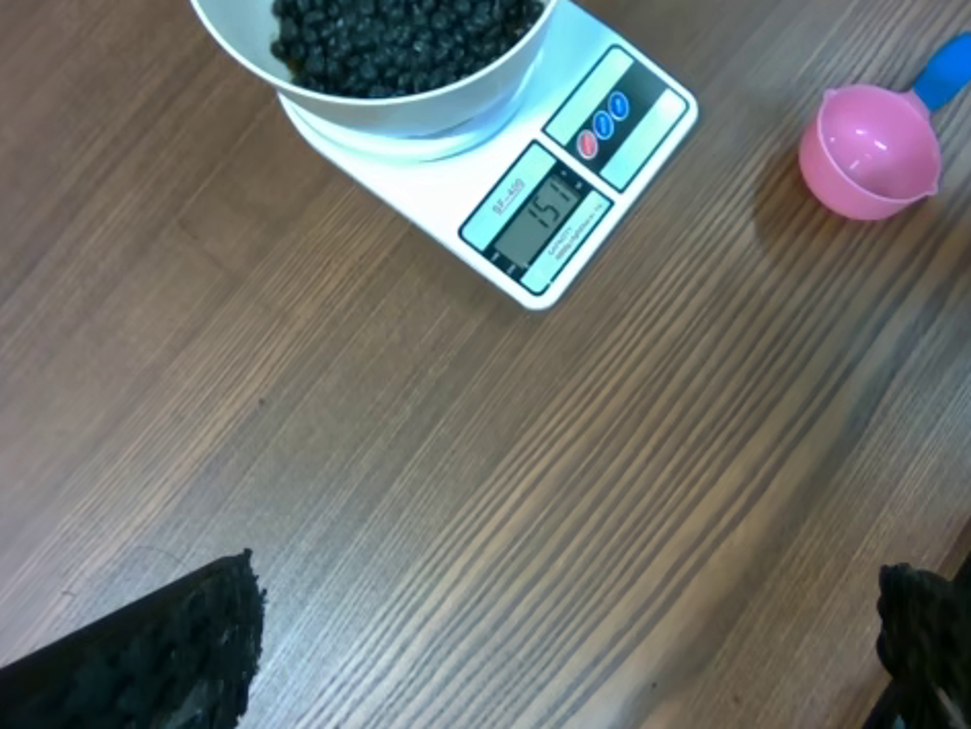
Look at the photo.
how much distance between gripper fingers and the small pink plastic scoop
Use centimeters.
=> The straight-line distance between the gripper tips and the small pink plastic scoop is 35.4 centimeters.
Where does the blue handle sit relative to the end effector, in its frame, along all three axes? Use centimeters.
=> Along the gripper's own axes, the blue handle is offset from the fingertips by 20.9 centimeters right, 6.1 centimeters up and 33.4 centimeters forward.
